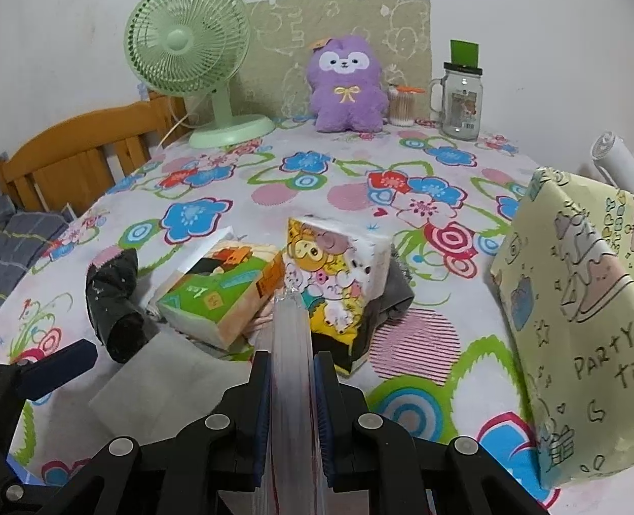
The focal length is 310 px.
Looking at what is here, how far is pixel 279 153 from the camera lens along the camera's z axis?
0.445m

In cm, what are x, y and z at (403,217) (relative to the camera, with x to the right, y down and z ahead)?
(8.2, -3.8, 28.5)

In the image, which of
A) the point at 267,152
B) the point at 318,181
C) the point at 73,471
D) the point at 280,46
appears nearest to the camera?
the point at 73,471

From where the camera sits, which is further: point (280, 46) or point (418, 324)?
point (280, 46)

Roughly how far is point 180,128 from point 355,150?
0.446 metres

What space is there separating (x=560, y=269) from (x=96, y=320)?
0.870ft

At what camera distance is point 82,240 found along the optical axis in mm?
302

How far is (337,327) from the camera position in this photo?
144mm

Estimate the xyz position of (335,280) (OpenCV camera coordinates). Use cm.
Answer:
(0.8, 1.0, 14.2)

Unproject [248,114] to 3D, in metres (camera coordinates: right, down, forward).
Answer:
(-0.149, -0.326, 0.644)

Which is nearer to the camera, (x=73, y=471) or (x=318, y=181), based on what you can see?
(x=73, y=471)

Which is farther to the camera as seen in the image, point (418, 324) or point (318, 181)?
point (318, 181)

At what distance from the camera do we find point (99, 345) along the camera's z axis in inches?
7.13

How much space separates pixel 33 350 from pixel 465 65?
0.684m

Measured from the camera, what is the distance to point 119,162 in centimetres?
70.1

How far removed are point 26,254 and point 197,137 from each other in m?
0.623

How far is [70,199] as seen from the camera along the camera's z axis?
77.7 centimetres

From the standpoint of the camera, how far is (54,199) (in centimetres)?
78.5

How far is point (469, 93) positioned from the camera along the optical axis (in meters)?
0.436

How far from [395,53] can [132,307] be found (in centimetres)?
64.2

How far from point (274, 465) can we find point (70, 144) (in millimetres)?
993

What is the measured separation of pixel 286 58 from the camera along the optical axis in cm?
55.9

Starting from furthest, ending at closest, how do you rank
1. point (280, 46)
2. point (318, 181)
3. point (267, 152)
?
point (280, 46) > point (267, 152) > point (318, 181)
